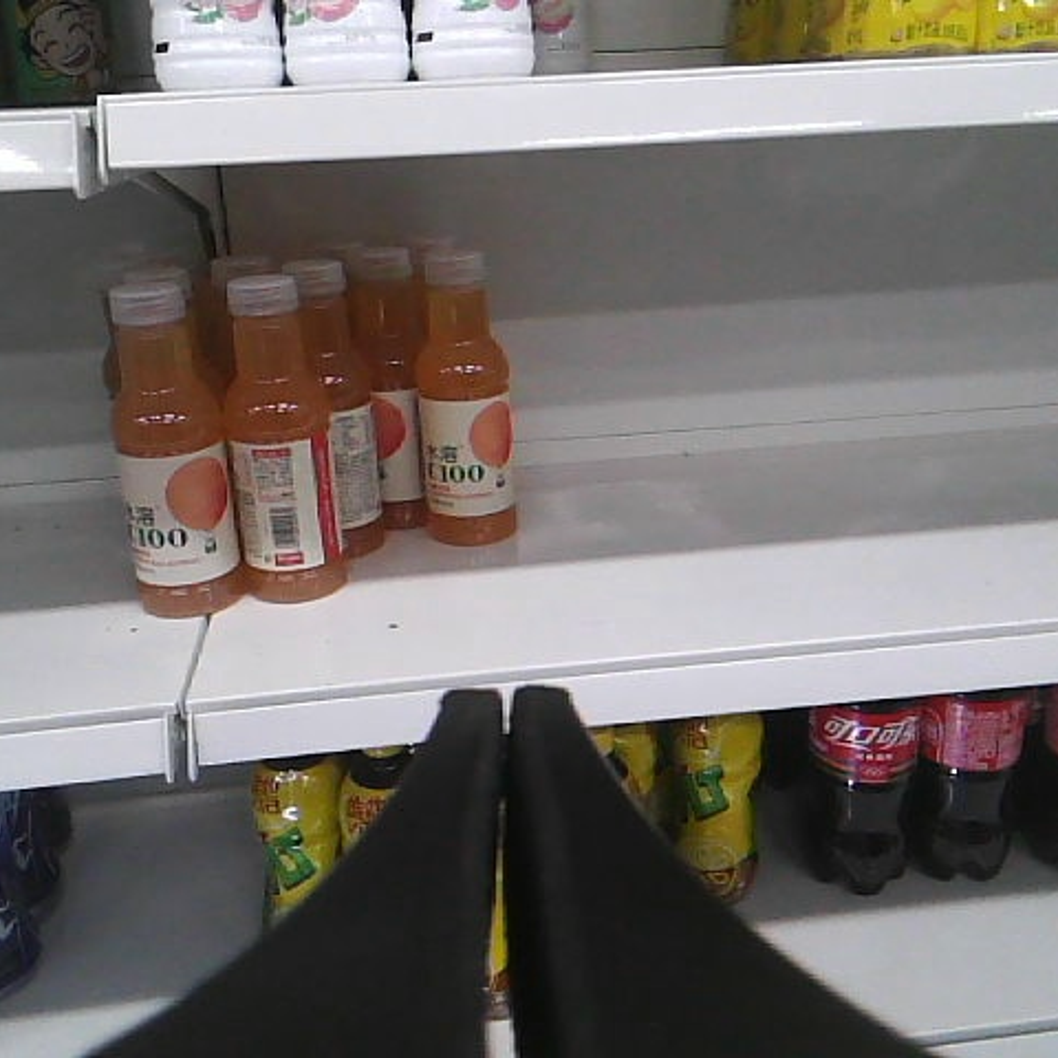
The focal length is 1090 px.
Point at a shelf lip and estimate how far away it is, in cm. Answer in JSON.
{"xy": [153, 131], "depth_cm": 46.6}
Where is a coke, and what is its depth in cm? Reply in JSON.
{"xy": [865, 743], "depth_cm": 79.4}
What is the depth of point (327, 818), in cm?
75.1
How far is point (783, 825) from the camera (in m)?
0.915
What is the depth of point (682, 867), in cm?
8.2
